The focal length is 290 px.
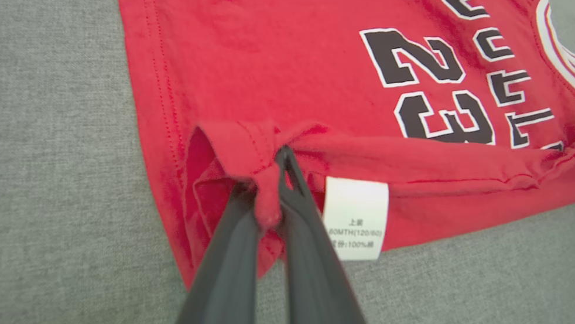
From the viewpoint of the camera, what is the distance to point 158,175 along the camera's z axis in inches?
4.60

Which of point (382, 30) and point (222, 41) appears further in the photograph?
point (382, 30)

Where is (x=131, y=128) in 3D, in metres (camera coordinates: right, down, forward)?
(-0.069, -0.015, 0.120)

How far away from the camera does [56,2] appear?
0.121 meters

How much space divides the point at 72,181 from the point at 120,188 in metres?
0.018

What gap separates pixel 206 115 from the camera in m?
0.131

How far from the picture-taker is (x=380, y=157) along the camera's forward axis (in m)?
0.134

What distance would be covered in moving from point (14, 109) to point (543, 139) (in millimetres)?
319

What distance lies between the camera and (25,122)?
0.344 feet

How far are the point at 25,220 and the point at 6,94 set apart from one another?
0.178ft

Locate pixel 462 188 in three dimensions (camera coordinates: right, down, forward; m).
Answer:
(0.093, 0.014, 0.159)

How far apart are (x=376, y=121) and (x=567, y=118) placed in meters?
0.201

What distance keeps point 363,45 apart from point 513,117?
0.408 feet

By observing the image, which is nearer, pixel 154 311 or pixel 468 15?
pixel 154 311

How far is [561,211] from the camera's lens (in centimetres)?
21.5

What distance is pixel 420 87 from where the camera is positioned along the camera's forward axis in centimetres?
18.5

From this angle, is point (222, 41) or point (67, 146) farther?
point (222, 41)

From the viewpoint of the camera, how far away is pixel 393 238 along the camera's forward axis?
5.95 inches

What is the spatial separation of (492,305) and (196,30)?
222 millimetres

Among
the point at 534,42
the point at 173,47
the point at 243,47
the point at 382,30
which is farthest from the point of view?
the point at 534,42

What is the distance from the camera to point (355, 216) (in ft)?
0.388

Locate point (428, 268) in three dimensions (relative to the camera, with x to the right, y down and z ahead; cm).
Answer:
(7.3, 5.5, 15.7)

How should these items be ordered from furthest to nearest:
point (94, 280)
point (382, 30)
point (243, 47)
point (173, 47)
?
point (382, 30), point (243, 47), point (173, 47), point (94, 280)
